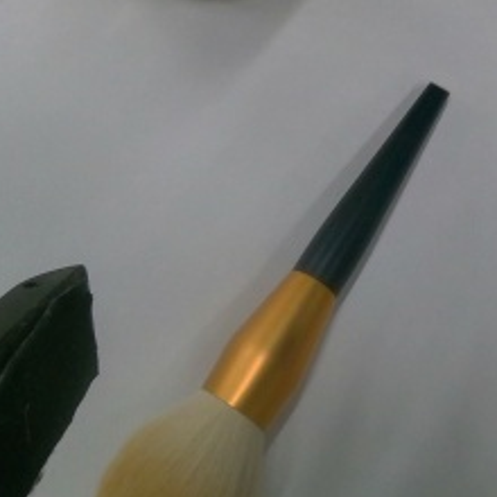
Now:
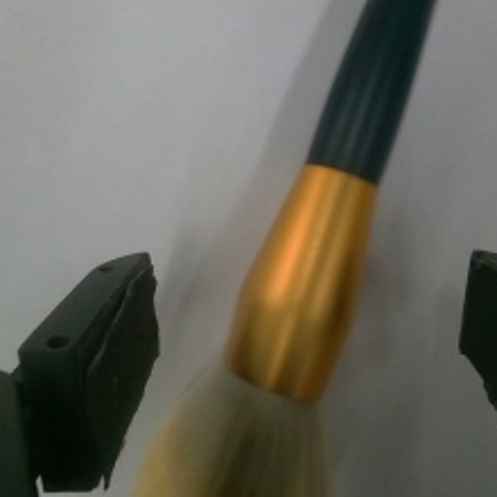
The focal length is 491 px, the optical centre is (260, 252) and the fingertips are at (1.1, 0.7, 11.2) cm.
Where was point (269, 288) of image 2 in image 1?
[250, 336]
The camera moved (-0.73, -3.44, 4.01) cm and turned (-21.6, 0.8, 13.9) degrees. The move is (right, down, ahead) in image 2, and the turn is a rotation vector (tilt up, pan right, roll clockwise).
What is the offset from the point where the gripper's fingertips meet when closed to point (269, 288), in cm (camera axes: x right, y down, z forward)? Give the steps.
Same point in image 1: (250, 336)
Lens distortion: small
With the camera's turn undone = (250, 336) rotated by (21.6, -0.8, -13.9) degrees = (241, 151)
Parallax in y = 151 - 288 = -137 px
Pixels from centre = 151 - 252 = -101 px
Depth = (focal length · move down - pixels from centre · move ahead) / parallax = (491 · (-3.44) - (-101) · 4.01) / (-137) = (-1689.04 - (-405.01)) / (-137) = -1284.03 / (-137) = 9.4 cm
Right of the camera = (x - centre x) · depth / focal length = (269 - 260) · 9.4 / 491 = 0.2 cm
Down from the camera = (y - centre y) · depth / focal length = (288 - 252) · 9.4 / 491 = 0.7 cm
Offset = (right, down, depth) - fingertips = (0.2, 0.7, 9.4) - (1.1, 0.7, 11.2) = (-0.9, 0.0, -1.8) cm
Would the fingertips close on that exact spot? yes
